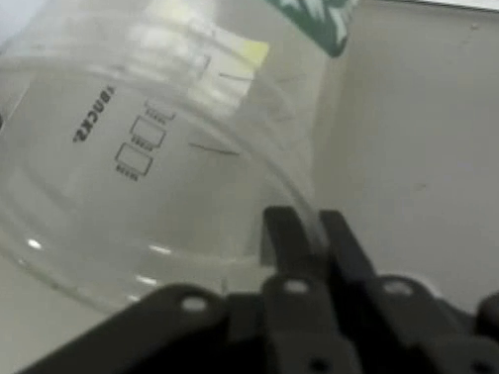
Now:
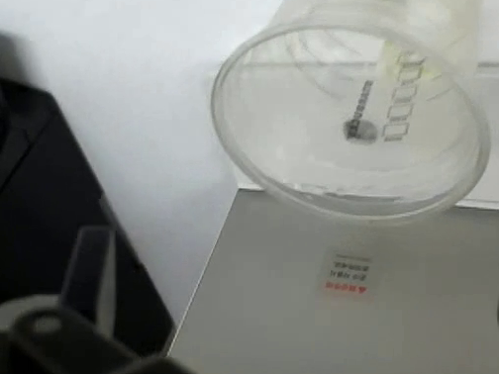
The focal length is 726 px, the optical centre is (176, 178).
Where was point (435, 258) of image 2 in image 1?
[392, 85]
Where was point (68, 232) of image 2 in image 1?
out of view
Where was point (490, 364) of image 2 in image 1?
[470, 265]
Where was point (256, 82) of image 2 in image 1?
out of view
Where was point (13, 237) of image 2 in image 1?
out of view
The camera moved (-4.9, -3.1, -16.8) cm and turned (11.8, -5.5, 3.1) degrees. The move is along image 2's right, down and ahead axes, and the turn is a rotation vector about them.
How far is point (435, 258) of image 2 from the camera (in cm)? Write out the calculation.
In image 1: (392, 85)
Lens distortion: small
With the camera's turn undone = (392, 85) rotated by (-11.8, 5.5, -3.1) degrees = (467, 221)
Parallax in y = 221 - 258 = -37 px
Pixels from centre = 221 - 178 = 43 px
Depth = (focal length * move down - pixels from centre * move ahead) / parallax = (726 * (-3.1) - 43 * (-16.8)) / (-37) = (-2250.6 - (-722.4)) / (-37) = -1528.2 / (-37) = 41.3 cm
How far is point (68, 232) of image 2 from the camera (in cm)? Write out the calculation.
In image 1: out of view, so can't triangulate
Estimated depth: about 56.0 cm
